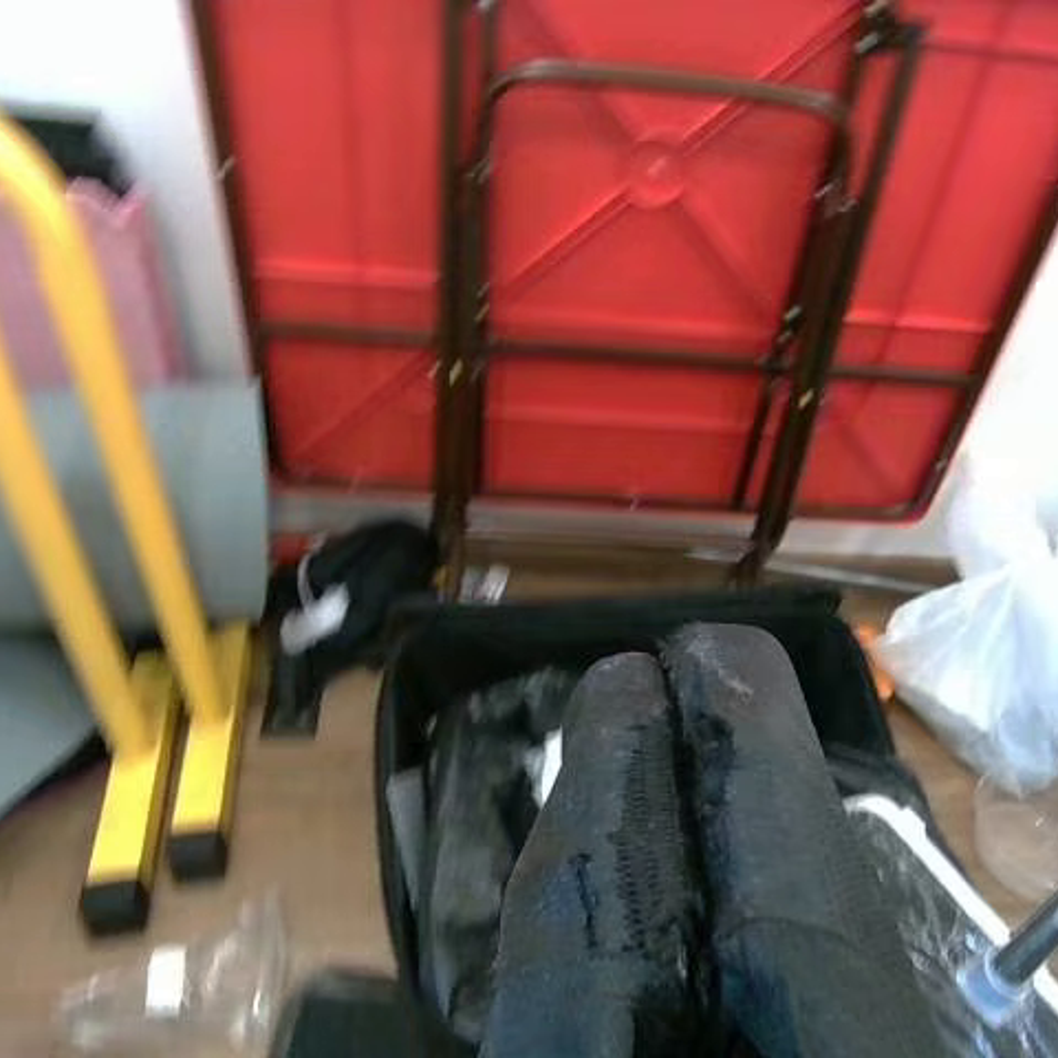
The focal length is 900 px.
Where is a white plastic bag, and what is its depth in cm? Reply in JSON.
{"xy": [981, 655], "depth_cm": 114.7}
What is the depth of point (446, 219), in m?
0.849
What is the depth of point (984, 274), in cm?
99.3
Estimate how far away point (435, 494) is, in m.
1.060
